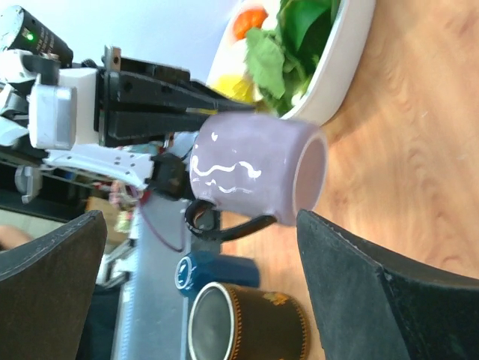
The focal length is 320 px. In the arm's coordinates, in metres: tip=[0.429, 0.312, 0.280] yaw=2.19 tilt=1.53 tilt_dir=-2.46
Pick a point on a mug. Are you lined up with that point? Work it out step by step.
Mug: pixel (259, 159)
Going straight down, the gripper lands at: (458, 300)
Error right in the image ≈ -0.015 m
Error up in the image ≈ 0.073 m
Image right, in the arm's axes = (cos(yaw), sin(yaw)) = (cos(2.19), sin(2.19)) = (-0.580, 0.814)
Image up, in the arm's axes = (-sin(yaw), cos(yaw)) = (-0.814, -0.580)
Move = error right × image right + error up × image up = -0.015 × (-0.580, 0.814) + 0.073 × (-0.814, -0.580) = (-0.051, -0.055) m
Goal = tip + move = (0.429, 0.312) + (-0.051, -0.055) = (0.378, 0.257) m
Length of the move = √((-0.051)² + (-0.055)²) = 0.075 m
Lined up (within 0.02 m)? 0.075 ≥ 0.02, so no
